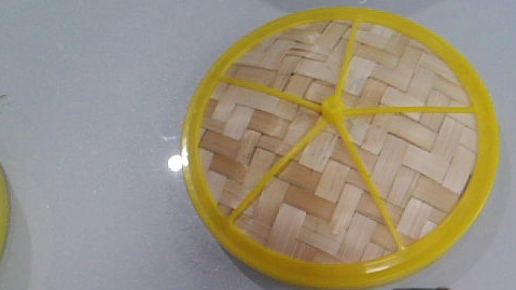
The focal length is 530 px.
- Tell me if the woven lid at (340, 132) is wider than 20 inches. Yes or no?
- No.
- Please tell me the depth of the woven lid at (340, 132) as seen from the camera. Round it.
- Around 14 inches.
